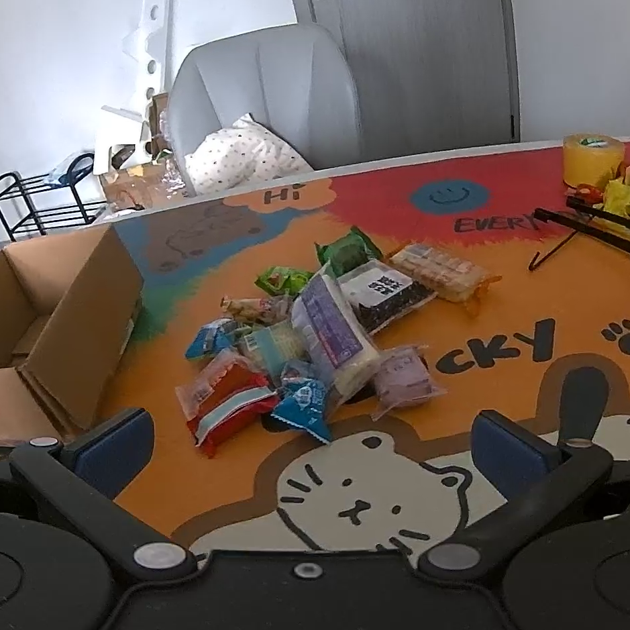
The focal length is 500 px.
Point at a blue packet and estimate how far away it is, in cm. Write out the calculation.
Pixel: (221, 335)
Edges: (188, 347), (242, 327)
Size in the image = sqrt((242 - 188)^2 + (347 - 327)^2) = 58 px
Physical size ≈ 5.0 cm
Depth = focal length * physical size / size in the image = 500 * 5.0 / 58 = 43.1 cm
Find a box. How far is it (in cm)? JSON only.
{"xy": [64, 325], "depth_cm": 35.9}
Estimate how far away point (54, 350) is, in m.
0.34
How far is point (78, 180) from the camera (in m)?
1.96
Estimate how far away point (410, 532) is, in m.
0.27
